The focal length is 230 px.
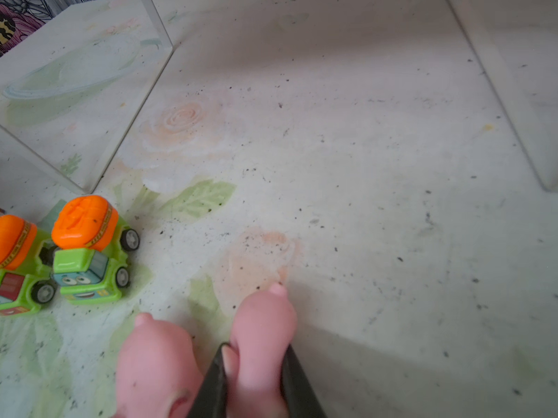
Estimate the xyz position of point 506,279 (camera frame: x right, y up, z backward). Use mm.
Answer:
(92, -27, -105)

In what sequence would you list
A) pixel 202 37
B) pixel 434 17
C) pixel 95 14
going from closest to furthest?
pixel 434 17 → pixel 202 37 → pixel 95 14

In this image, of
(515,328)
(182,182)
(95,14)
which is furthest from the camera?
(95,14)

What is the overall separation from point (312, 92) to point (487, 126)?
10.8 centimetres

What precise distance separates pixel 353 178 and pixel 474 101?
89 millimetres

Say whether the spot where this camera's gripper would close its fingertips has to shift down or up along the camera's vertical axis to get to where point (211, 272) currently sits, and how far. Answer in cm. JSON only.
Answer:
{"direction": "up", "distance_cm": 2.2}

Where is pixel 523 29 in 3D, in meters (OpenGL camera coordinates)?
(0.165, 0.115, -0.186)

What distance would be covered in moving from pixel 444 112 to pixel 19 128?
419 millimetres

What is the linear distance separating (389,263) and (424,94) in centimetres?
11.7

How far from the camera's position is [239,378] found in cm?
7.3

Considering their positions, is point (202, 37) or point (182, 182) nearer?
point (182, 182)

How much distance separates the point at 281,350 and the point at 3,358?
164 mm

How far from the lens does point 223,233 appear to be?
5.31 inches

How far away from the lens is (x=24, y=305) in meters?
0.113

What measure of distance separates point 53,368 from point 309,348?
0.133 meters

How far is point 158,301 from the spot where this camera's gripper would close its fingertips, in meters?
0.061

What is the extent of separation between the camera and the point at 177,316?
0.372ft

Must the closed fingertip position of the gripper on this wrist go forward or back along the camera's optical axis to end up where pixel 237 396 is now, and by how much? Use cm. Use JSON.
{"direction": "back", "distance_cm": 1.9}

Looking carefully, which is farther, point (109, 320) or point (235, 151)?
point (235, 151)

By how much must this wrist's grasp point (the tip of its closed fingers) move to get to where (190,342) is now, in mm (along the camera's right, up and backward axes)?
(-28, 1, -5)

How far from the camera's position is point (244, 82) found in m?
0.214

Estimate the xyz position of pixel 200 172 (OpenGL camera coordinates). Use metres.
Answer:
(-0.057, 0.024, -0.164)

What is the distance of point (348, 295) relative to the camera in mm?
109

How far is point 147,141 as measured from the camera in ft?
0.636

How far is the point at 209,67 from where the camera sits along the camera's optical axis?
0.792 feet

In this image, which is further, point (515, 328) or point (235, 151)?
point (235, 151)

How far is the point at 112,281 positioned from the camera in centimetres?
11.4
